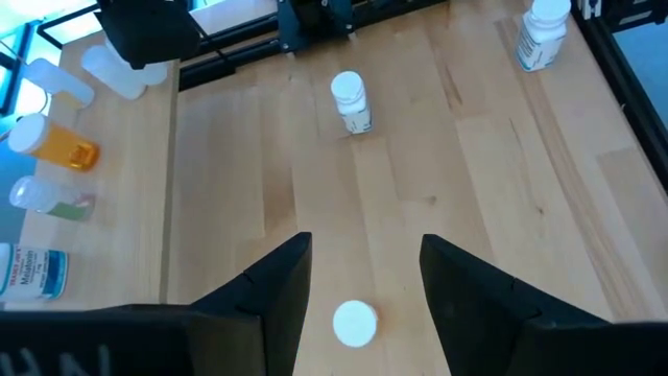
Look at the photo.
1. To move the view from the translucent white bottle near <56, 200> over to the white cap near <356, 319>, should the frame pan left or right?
right
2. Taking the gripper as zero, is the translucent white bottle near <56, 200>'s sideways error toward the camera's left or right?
left
